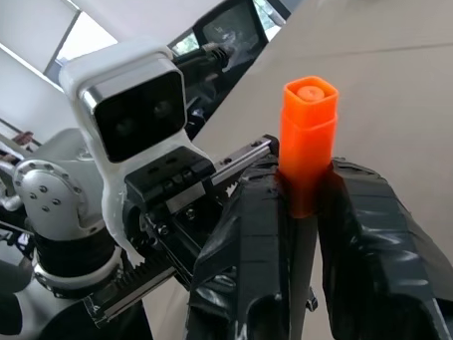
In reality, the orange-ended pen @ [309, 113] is 1.1 cm wide.
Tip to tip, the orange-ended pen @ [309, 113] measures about 3.2 cm.
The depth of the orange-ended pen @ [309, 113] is 8.0 cm.
